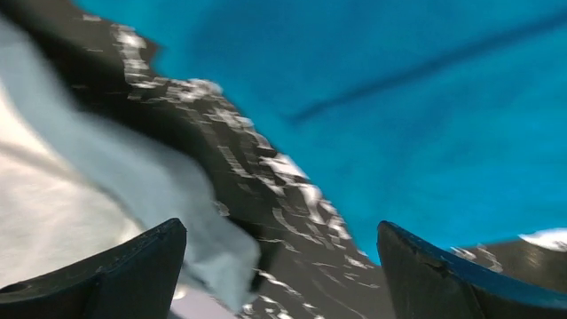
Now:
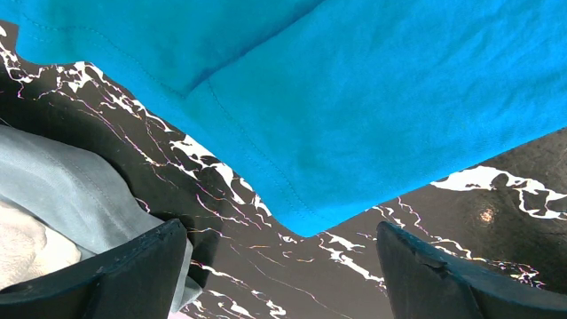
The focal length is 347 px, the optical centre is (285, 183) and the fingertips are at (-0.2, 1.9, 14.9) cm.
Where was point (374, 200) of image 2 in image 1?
[452, 241]
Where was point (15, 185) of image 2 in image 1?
[116, 175]
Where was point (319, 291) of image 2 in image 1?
[375, 316]
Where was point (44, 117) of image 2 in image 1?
[152, 120]
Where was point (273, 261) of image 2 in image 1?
[334, 280]
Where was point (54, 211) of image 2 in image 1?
[143, 203]
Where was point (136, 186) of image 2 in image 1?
[220, 191]
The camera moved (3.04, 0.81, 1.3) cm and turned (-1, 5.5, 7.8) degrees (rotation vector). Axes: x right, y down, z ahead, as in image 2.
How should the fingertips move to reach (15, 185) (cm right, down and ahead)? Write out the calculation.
Match in image 1: (116, 175)
Lens distortion: small
With the camera's turn undone = (116, 175) rotated by (1, -5.5, -7.8) degrees = (73, 195)
Shift in x = 73 − 15 = 58 px
Pixels from centre = 73 − 285 = -212 px
Depth = (focal length × move right − pixels from centre × move ahead) / shift = (347 × 3.04 − (-212) × 1.3) / 58 = (1054.88 − (-275.6)) / 58 = 1330.48 / 58 = 22.9 cm
Right of the camera ≈ -18.1 cm
Down from the camera ≈ 0.1 cm
Offset = (right, down, depth) − fingertips = (-18.1, 0.1, 22.9) − (-0.2, 1.9, 14.9) = (-17.9, -1.8, 8.0) cm
Between the fingers? no
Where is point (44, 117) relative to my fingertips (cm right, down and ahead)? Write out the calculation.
Match in image 1: (152, 120)
Lens distortion: small
With the camera's turn undone = (152, 120) rotated by (1, -5.5, -7.8) degrees = (104, 133)
Shift in x = 104 − 44 = 60 px
Pixels from centre = 104 − 285 = -181 px
Depth = (focal length × move right − pixels from centre × move ahead) / shift = (347 × 3.04 − (-181) × 1.3) / 60 = (1054.88 − (-235.3)) / 60 = 1290.18 / 60 = 21.5 cm
Right of the camera ≈ -15.1 cm
Down from the camera ≈ -4.1 cm
Offset = (right, down, depth) − fingertips = (-15.1, -4.1, 21.5) − (-0.2, 1.9, 14.9) = (-14.9, -6.0, 6.6) cm
Between the fingers? no
